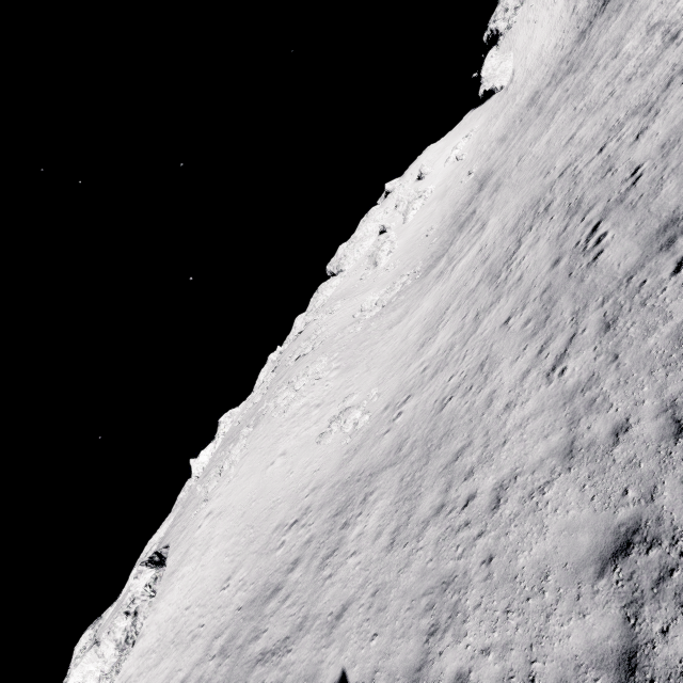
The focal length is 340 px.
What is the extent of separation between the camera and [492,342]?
48.8 feet

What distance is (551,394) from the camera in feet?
32.0

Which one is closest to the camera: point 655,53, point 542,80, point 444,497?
point 444,497

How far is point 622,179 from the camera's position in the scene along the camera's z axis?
46.9 ft

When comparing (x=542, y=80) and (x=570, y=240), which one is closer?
(x=570, y=240)

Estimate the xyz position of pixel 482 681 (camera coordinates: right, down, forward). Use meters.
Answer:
(2.48, 5.96, 5.99)

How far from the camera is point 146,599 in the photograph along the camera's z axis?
2492 centimetres

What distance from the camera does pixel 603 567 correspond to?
226 inches

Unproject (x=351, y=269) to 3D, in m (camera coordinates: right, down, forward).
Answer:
(2.17, -15.41, 73.06)

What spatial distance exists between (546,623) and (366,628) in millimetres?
5344

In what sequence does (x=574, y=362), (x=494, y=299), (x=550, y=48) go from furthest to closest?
(x=550, y=48) → (x=494, y=299) → (x=574, y=362)

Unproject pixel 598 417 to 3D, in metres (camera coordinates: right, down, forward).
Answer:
(5.95, 1.77, 7.92)

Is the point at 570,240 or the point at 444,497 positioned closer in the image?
the point at 444,497

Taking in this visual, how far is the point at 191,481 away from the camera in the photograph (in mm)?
43500

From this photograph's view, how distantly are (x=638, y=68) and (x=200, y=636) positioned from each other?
144 feet

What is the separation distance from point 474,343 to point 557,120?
30251 mm

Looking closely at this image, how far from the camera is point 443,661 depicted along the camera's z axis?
22.4ft

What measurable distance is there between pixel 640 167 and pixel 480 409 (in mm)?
11874

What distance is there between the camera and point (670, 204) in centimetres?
1059

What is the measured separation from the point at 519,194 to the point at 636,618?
28.4 m

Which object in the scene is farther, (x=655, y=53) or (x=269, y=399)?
(x=269, y=399)

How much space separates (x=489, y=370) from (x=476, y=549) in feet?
23.2

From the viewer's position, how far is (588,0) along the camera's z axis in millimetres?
57750
